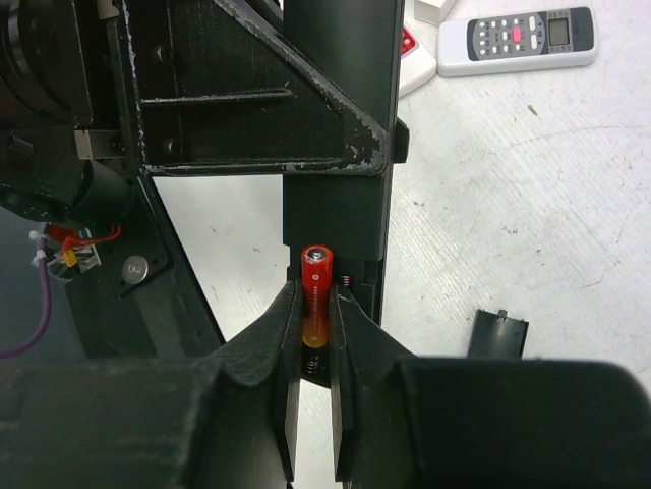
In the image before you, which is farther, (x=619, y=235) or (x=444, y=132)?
(x=444, y=132)

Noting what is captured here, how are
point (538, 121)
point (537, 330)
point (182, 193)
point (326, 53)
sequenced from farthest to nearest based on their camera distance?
point (182, 193) → point (538, 121) → point (537, 330) → point (326, 53)

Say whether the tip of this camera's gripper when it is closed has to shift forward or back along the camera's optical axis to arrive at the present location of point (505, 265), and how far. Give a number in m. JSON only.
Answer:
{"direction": "forward", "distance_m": 0.178}

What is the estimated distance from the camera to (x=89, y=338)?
0.401 metres

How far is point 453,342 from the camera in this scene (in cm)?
32.3

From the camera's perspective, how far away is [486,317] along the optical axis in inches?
12.55

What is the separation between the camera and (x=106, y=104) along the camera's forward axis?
133mm

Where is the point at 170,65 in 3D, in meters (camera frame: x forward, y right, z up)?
(0.134, -0.052, 0.060)

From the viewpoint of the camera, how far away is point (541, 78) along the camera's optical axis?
357 mm

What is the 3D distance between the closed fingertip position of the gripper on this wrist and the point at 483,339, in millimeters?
218

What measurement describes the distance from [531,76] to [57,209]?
43.2cm

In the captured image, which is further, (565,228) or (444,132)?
(444,132)

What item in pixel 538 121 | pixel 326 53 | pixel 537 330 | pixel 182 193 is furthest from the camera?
pixel 182 193

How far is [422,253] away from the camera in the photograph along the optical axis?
0.346 meters

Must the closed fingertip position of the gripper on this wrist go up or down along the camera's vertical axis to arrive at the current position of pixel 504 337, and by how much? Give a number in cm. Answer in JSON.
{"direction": "down", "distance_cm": 5.5}

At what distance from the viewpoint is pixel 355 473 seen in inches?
2.86

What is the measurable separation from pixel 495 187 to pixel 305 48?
0.878 ft

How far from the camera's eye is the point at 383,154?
0.117 metres

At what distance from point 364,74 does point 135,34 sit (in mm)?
73

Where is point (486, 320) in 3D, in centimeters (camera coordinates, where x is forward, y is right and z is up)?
(31.8, 13.0, -6.2)

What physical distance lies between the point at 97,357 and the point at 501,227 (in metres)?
0.400

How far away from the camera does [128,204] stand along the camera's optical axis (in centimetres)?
41.2

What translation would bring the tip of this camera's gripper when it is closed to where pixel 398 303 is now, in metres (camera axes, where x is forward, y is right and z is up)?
(0.191, 0.066, -0.032)

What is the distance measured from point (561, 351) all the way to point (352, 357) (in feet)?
0.954

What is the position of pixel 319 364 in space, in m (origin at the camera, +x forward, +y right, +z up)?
(0.150, -0.001, -0.045)

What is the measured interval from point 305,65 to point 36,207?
0.298m
